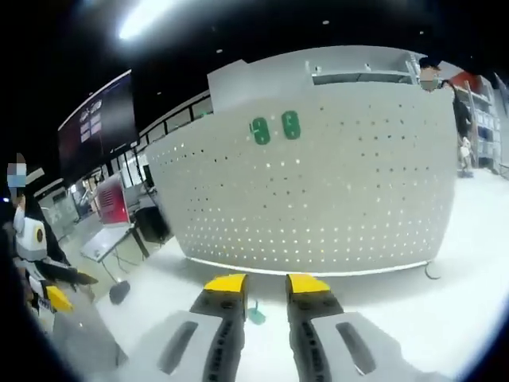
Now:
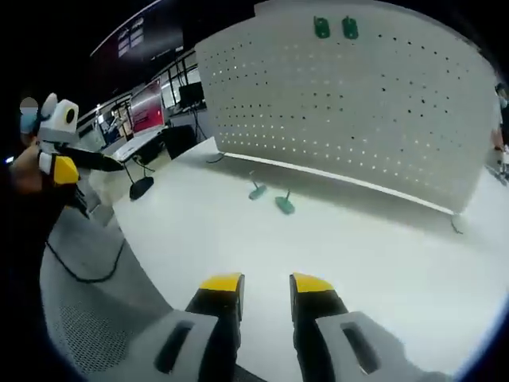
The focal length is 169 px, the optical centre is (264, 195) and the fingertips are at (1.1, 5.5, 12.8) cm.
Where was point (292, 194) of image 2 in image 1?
[260, 303]
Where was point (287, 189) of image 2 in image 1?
[255, 297]
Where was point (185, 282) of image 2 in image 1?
out of view
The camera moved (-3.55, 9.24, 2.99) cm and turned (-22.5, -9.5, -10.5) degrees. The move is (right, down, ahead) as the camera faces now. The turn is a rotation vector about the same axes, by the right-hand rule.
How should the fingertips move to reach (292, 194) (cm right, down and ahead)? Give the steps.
Match in image 1: (260, 303)
Lens distortion: too large to triangulate
Estimated depth ≈ 32.8 cm
Right of the camera = (x - centre x) × depth / focal length = (292 - 264) × 32.8 / 169 = 5.4 cm
Down from the camera = (y - centre y) × depth / focal length = (194 - 195) × 32.8 / 169 = -0.2 cm
Offset = (right, down, depth) - fingertips = (5.4, -0.2, 32.8) - (1.1, 5.5, 12.8) = (4.3, -5.7, 20.0) cm
Would closing now pinch that exact spot? no
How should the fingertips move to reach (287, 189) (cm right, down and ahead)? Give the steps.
Match in image 1: (255, 297)
Lens distortion: too large to triangulate
Estimated depth ≈ 34.2 cm
Right of the camera = (x - centre x) × depth / focal length = (287 - 264) × 34.2 / 169 = 4.7 cm
Down from the camera = (y - centre y) × depth / focal length = (189 - 195) × 34.2 / 169 = -1.2 cm
Offset = (right, down, depth) - fingertips = (4.7, -1.2, 34.2) - (1.1, 5.5, 12.8) = (3.6, -6.7, 21.4) cm
Would closing now pinch that exact spot? no
